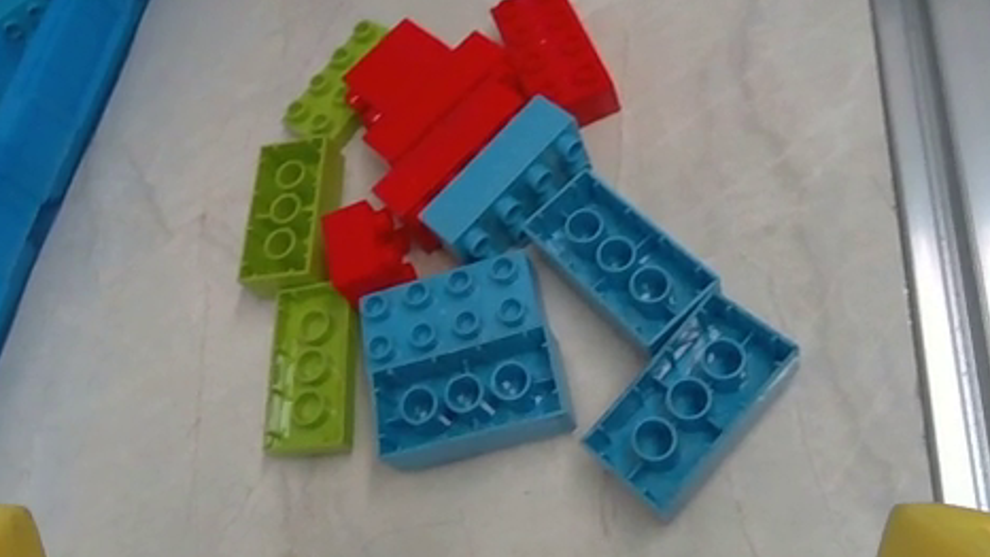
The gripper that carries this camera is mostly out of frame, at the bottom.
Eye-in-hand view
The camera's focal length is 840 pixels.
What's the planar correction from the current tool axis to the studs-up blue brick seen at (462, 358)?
right 0.3 cm, down 8.9 cm
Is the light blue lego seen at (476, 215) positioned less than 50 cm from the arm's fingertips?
yes
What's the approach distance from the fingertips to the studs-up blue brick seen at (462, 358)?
approximately 16.7 cm
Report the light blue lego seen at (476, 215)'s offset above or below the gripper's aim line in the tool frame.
down 4.9 cm
